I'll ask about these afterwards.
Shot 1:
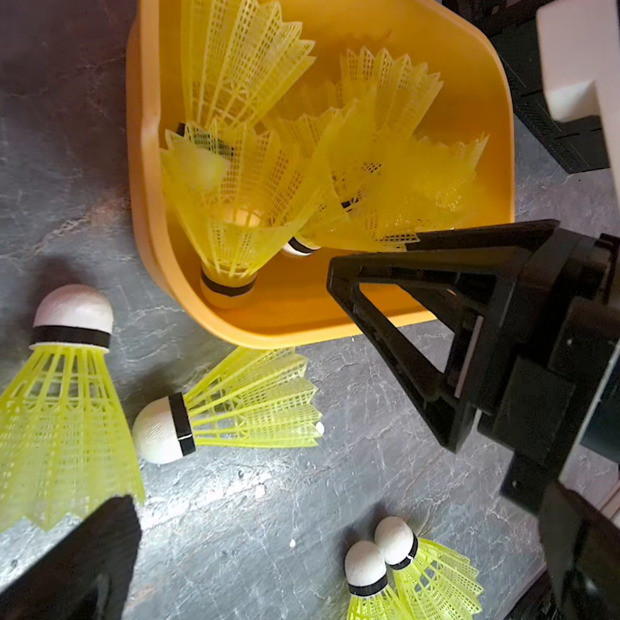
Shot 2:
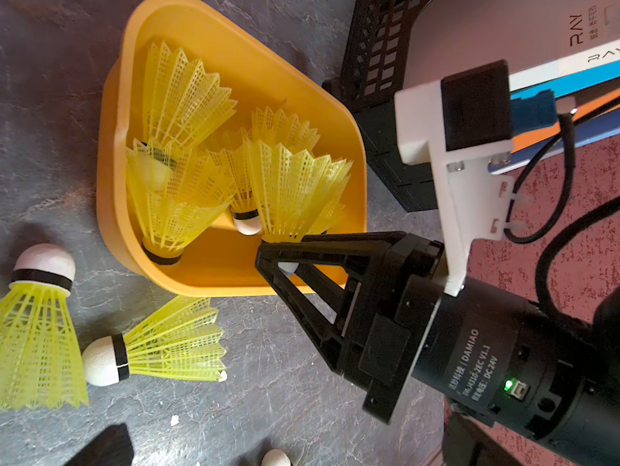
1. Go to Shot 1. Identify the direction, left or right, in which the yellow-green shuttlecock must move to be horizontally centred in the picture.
left
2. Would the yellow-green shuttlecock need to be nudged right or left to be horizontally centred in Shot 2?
right
